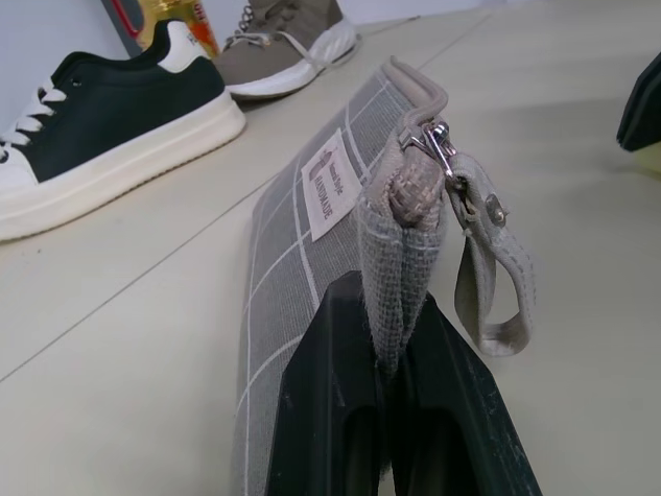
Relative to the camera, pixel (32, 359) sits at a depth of 8.1 inches.
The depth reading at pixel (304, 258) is 5.5 inches.
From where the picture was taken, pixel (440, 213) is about 2.4 inches away.
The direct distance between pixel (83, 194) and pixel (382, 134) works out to 11.7 inches.
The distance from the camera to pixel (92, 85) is 12.8 inches.
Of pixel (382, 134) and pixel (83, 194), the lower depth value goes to pixel (382, 134).
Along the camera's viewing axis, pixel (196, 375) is 6.6 inches out.
